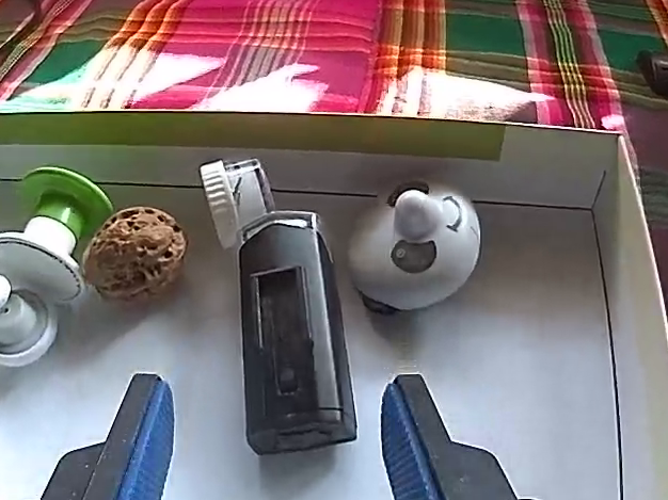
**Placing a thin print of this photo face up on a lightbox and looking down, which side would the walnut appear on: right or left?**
Left.

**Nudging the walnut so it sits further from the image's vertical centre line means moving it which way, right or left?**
Left.

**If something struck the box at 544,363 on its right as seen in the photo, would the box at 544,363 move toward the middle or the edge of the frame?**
The middle.

